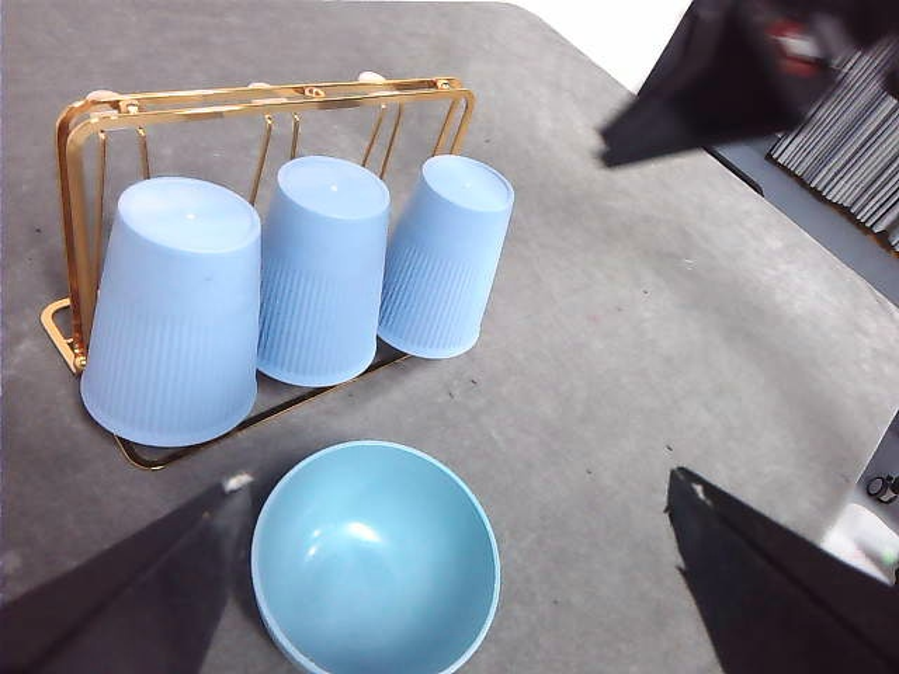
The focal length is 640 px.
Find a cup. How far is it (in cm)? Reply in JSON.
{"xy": [170, 375], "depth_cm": 29.5}
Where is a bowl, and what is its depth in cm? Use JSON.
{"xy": [375, 555], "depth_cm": 35.0}
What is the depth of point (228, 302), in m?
0.289
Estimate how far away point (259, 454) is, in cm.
37.9
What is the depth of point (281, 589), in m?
0.316
